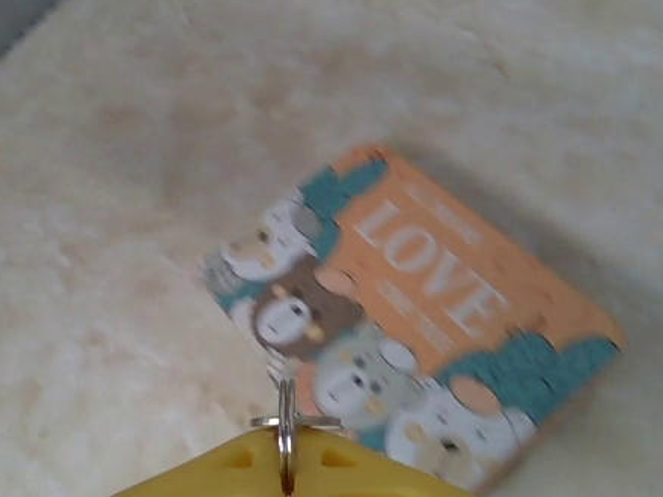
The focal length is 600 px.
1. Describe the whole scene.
A flat, rounded-corner item with an orange and teal cartoon animal design and the word LOVE lies at an angle on a pale, mottled beige surface. At the bottom edge, a yellow part with a shiny metal piece pokes into view. The image is slightly blurry.
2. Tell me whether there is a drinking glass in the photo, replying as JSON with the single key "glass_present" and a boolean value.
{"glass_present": false}
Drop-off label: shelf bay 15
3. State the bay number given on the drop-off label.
The drop-off label gives bay 15.
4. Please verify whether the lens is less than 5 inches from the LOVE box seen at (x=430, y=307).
No.
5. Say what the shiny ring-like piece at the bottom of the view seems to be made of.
Silver-coloured metal
